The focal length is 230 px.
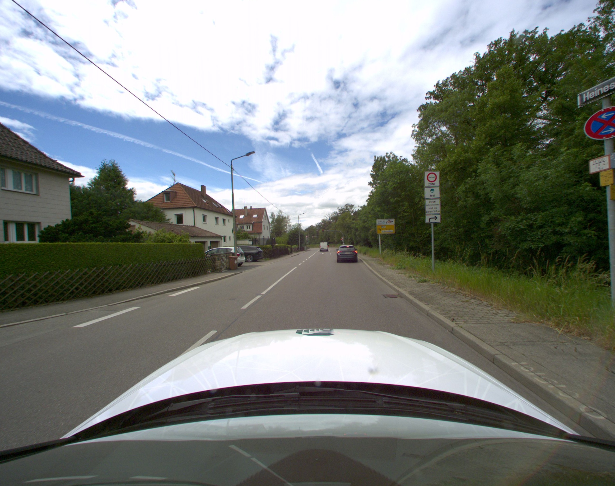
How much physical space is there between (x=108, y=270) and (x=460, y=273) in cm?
1168

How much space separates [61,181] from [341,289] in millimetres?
19057

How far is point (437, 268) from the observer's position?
27.6 feet

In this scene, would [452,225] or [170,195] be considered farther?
[170,195]

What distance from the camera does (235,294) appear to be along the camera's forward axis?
768cm

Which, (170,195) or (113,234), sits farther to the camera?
(170,195)

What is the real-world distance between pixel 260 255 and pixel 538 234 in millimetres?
20429

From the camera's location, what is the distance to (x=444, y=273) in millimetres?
7550

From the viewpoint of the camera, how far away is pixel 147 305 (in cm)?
673

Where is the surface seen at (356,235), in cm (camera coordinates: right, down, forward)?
(1221, -167, 6304)

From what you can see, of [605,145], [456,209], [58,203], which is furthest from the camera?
[456,209]

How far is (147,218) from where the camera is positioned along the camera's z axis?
954 inches

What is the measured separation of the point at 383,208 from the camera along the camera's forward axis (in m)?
26.6

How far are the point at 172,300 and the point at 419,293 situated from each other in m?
7.63

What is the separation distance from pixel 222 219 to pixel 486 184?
34655mm

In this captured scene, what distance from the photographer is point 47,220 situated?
45.2 feet

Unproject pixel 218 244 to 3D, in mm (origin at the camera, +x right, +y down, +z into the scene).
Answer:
(-10455, 335, 25871)

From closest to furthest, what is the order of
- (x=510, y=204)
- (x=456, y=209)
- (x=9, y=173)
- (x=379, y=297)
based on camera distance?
(x=379, y=297) < (x=510, y=204) < (x=9, y=173) < (x=456, y=209)

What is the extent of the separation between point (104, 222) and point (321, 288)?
13138 mm

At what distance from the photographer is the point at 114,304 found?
695cm

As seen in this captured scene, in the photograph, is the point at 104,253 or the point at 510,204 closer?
the point at 104,253

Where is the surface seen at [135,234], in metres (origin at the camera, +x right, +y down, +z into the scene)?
(-13.07, -0.53, 17.02)

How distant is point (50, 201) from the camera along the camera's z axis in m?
14.1
